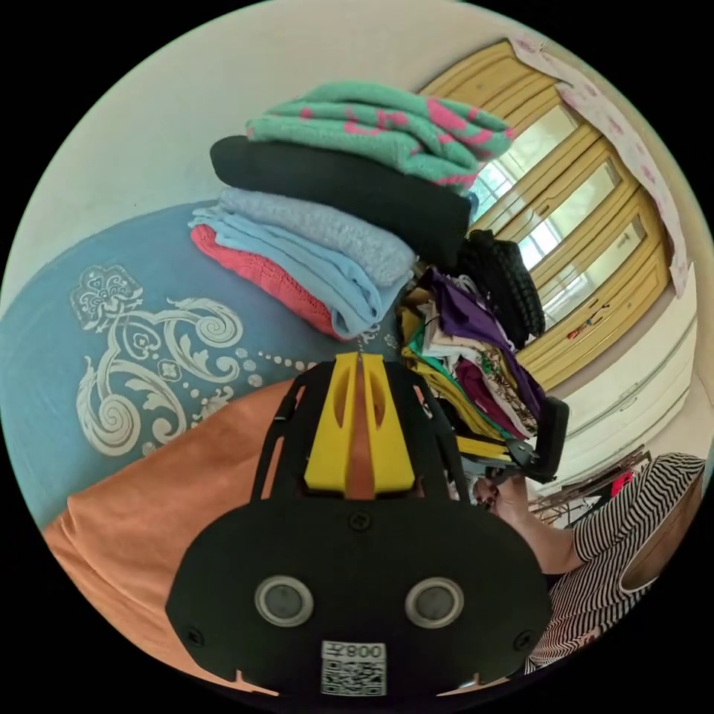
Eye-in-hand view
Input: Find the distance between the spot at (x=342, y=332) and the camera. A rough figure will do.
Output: About 39 centimetres.
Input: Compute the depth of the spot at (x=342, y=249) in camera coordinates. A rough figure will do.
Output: About 34 centimetres.
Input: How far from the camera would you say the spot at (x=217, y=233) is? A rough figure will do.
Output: About 34 centimetres.
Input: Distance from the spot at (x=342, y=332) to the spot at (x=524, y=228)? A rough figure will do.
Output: About 152 centimetres.
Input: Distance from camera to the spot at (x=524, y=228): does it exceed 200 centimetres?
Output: No.
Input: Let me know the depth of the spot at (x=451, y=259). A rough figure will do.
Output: About 33 centimetres.
